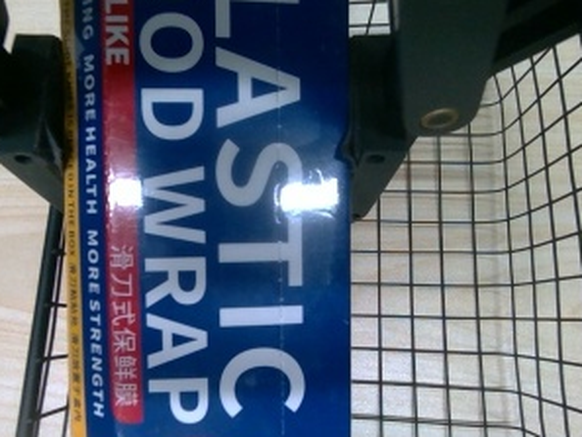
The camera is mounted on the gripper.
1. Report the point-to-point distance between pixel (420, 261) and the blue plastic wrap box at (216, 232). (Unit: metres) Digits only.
0.125
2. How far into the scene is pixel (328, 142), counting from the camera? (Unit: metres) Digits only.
0.077
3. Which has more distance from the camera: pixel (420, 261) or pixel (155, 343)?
pixel (420, 261)
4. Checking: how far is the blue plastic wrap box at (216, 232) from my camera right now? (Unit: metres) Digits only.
0.073
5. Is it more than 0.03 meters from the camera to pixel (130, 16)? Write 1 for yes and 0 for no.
1
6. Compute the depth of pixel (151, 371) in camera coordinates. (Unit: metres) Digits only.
0.071
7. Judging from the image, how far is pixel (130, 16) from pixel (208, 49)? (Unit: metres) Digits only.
0.015
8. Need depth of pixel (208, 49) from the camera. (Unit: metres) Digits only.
0.074
